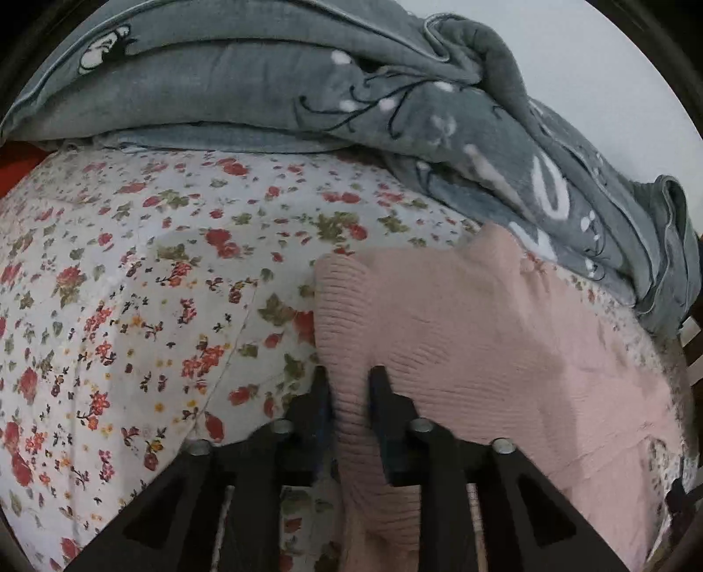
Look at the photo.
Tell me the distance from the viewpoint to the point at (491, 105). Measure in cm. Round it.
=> Maybe 19 centimetres.
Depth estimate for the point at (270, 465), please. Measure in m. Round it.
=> Looks like 0.06 metres.
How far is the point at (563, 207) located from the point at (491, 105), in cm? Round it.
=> 15 centimetres
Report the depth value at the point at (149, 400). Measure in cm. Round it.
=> The depth is 9 centimetres.
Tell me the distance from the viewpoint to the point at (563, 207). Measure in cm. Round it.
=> Around 24 centimetres.
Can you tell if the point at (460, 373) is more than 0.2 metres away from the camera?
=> No
